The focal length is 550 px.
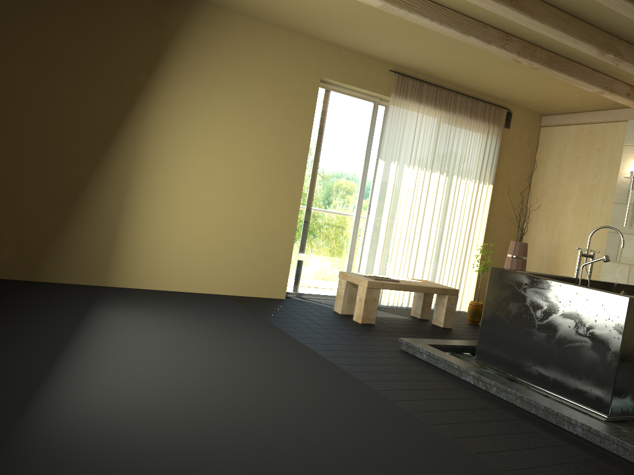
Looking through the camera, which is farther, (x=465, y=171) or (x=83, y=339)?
(x=465, y=171)

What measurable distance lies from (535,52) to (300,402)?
3664 mm

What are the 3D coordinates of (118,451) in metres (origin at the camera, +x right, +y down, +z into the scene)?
(-0.70, 0.78, 1.94)

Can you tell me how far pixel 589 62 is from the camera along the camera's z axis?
4.93 meters

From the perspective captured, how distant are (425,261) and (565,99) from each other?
7.97 feet

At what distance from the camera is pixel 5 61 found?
430 centimetres

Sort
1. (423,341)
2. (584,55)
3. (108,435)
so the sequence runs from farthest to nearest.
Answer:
1. (584,55)
2. (423,341)
3. (108,435)

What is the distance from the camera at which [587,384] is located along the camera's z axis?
3286 mm

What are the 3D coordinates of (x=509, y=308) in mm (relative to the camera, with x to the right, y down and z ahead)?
(1352, 562, 3861)

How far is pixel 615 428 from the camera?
10.1 feet

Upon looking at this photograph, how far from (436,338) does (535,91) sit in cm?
313

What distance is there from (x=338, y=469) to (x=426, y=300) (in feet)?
12.7

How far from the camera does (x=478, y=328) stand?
5782 millimetres

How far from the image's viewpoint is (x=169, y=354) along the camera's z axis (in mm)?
3153

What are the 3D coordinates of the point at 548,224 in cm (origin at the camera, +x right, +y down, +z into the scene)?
(290, -6, 688)

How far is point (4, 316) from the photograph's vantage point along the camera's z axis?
339cm

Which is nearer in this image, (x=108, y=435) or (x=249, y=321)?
(x=108, y=435)

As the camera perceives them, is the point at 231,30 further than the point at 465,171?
No

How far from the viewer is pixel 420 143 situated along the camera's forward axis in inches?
246

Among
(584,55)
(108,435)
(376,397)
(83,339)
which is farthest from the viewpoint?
(584,55)

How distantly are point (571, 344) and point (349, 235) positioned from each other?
3.08 metres

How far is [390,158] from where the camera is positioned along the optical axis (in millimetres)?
6060

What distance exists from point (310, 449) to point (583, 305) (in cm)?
208
